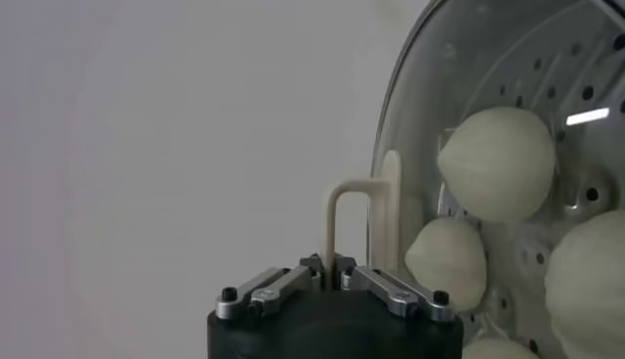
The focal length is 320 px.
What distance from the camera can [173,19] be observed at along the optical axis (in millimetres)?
538

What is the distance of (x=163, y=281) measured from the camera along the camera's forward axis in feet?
1.686

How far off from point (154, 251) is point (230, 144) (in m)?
0.210

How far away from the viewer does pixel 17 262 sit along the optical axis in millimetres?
514

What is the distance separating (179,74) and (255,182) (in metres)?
0.221

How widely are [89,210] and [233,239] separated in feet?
0.793

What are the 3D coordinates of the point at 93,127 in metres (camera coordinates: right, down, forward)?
(-0.362, -0.095, 0.527)

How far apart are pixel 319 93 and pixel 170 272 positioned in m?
0.378

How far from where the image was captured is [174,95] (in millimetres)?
530

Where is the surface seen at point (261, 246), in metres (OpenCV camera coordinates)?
(-0.082, 0.098, 0.516)

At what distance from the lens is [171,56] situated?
0.534 meters

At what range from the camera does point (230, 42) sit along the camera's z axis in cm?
53.5

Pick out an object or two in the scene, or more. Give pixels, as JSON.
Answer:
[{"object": "steamed baozi", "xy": [497, 162]}, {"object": "cream-white handle", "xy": [361, 227]}]

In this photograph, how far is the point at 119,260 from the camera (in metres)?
0.515

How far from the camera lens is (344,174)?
0.525m
